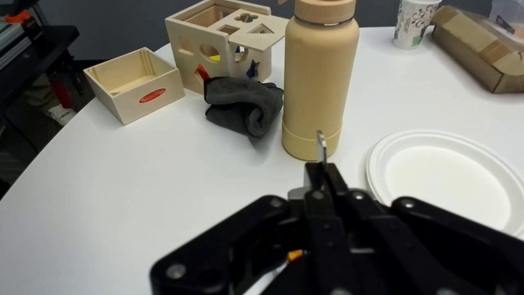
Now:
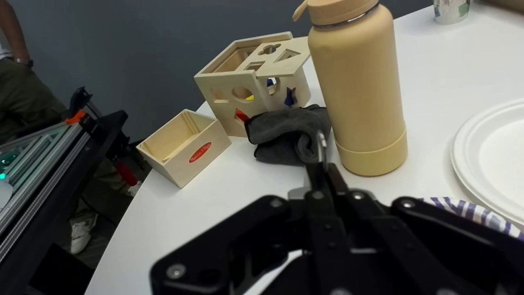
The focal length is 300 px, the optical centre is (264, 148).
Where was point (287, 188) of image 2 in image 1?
[229, 152]
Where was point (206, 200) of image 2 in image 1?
[149, 144]
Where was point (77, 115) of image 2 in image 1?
[20, 15]
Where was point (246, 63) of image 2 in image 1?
[221, 23]
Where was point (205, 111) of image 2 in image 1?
[165, 55]
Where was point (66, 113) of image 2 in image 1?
[5, 8]
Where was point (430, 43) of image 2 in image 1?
[383, 61]
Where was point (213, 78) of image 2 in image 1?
[185, 28]
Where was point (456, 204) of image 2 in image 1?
hidden
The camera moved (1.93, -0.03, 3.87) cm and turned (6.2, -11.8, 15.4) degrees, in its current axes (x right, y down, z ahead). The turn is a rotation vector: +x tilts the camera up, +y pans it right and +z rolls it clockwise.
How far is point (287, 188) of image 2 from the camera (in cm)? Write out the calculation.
Match in image 1: (229, 152)
Lens distortion: small
Without the rotation = (229, 152) rotated by (-6.2, 11.8, -15.4) degrees = (297, 185)
Shift in x = 297 - 287 = 10 px
Pixels from centre = 297 - 264 = 33 px
Depth = (focal length * move right - pixels from centre * move ahead) / shift = (300 * 1.93 - 33 * 3.87) / 10 = (579 - 127.71) / 10 = 451.29 / 10 = 45.1 cm
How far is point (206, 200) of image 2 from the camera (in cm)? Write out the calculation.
Match in image 1: (149, 144)
Lens distortion: small
Without the rotation = (149, 144) rotated by (-6.2, 11.8, -15.4) degrees = (221, 197)
Shift in x = 221 - 206 = 15 px
Pixels from centre = 221 - 264 = -43 px
Depth = (focal length * move right - pixels from centre * move ahead) / shift = (300 * 1.93 - (-43) * 3.87) / 15 = (579 - (-166.41)) / 15 = 745.41 / 15 = 49.7 cm
